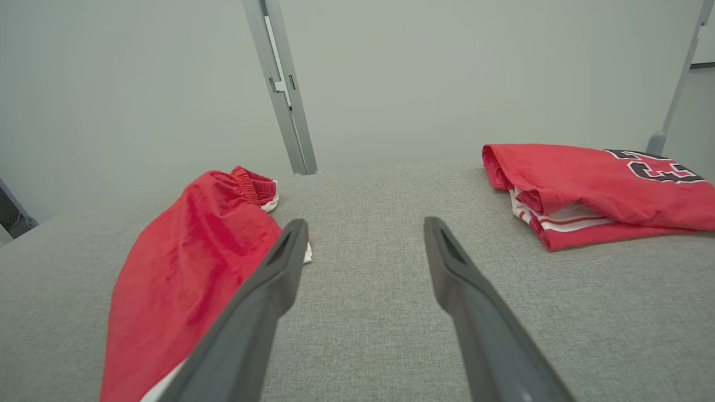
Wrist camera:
- Q: distance between the garment @ (184, 275) and point (174, 68)? Use cm. Format: JSON
- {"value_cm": 70.6}
- What's nearer the camera in this picture, the garment @ (184, 275) or the jersey @ (596, 190)? Format: JSON
- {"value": "garment"}
- what is distance between point (577, 214) and the jersey @ (596, 190)
Use cm. Format: JSON
- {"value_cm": 3.4}
- What's the camera's distance to point (566, 120)? Use cm. Format: JSON
- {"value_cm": 74.6}
- Point (174, 68) or point (48, 348), which one's closer? Format: JSON
- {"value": "point (48, 348)"}
- For this image, is the camera closer to point (60, 195) or not, when compared with point (577, 214)? Format: JSON
- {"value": false}
